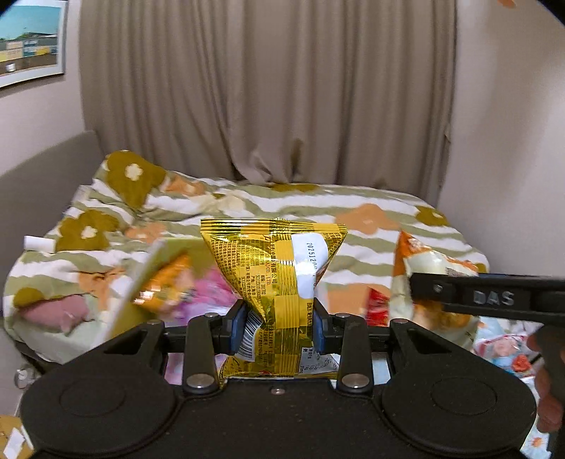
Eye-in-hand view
Can you tell how far the green box at column 141, row 279 is from the camera, in millimetres? Format: JSON
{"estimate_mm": 332}
Please report the distance between the lens and the red snack pack at column 376, row 307. Measure in millimetres. Format: JSON
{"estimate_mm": 380}
The gold foil snack bag at column 274, row 279 nearer to the lens than the point at column 64, row 168? Format: JSON
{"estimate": true}
Say whether the point at column 144, row 212 is located less than 800 mm from the camera that shot this. Format: JSON
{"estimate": false}
How far back from the lens is the point at column 252, row 106, in millimetres? Format: JSON
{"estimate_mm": 1181}
What's the depth to the point at column 70, row 218, in millimetres? Format: JSON
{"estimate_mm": 849}
From the red snack pack at column 376, row 307, how far is the green box at column 141, row 279, in millimetres? Format: JSON
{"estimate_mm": 349}
